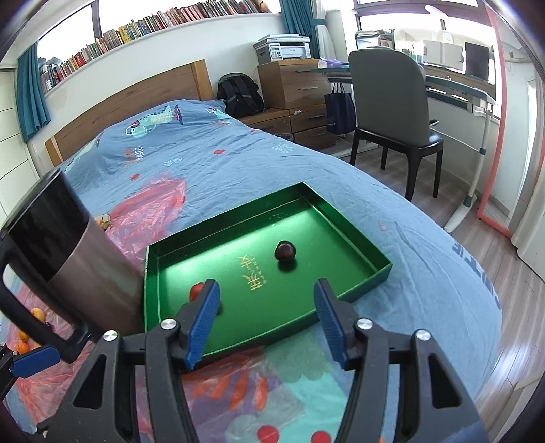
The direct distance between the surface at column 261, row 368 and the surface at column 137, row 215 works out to 426 mm.
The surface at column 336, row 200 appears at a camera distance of 350 mm.
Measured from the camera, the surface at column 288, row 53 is 1269 mm away.
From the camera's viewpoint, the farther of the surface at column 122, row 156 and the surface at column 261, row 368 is the surface at column 122, row 156.
